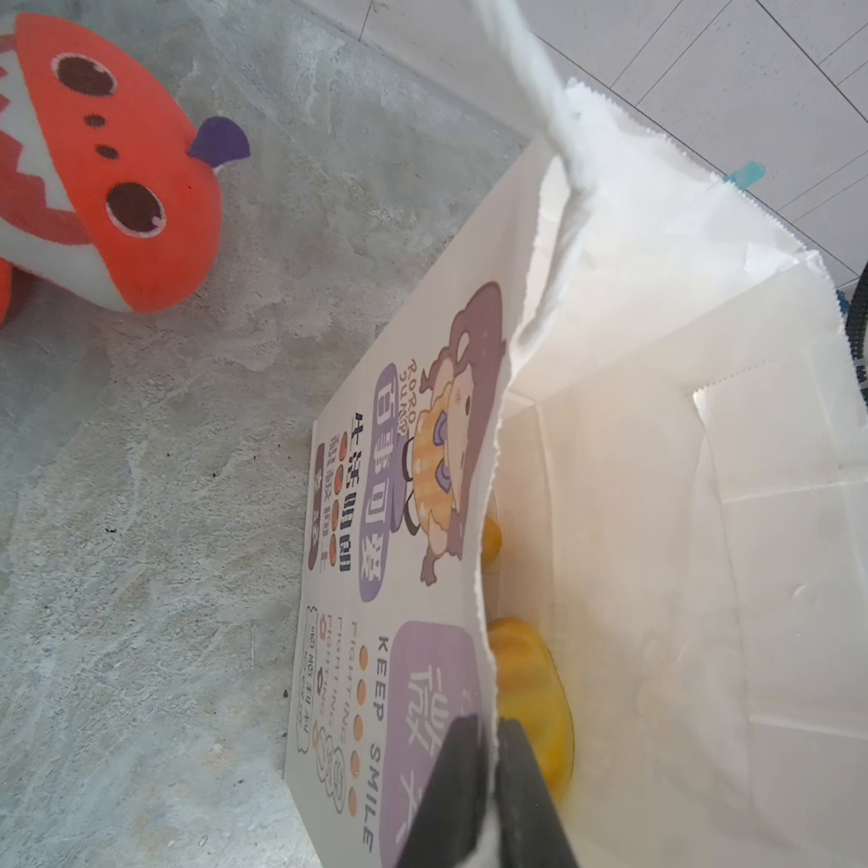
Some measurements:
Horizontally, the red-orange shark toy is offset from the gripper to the left.
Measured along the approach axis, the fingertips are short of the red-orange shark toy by 18.0 cm.
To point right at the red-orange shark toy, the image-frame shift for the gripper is up.
